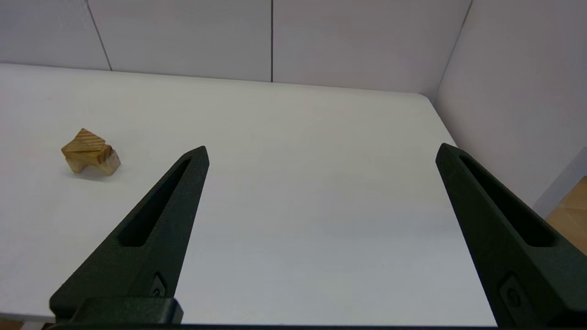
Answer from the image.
deeper object, the spot at pixel (x=66, y=13) vs the spot at pixel (x=256, y=150): the spot at pixel (x=66, y=13)
range to the spot at pixel (x=440, y=240): 37 cm
distance camera to the spot at pixel (x=236, y=46): 65 cm
closer one (the spot at pixel (x=334, y=60), the spot at pixel (x=322, y=134)): the spot at pixel (x=322, y=134)
3D distance between the spot at pixel (x=236, y=46) and the spot at pixel (x=334, y=60): 22 cm
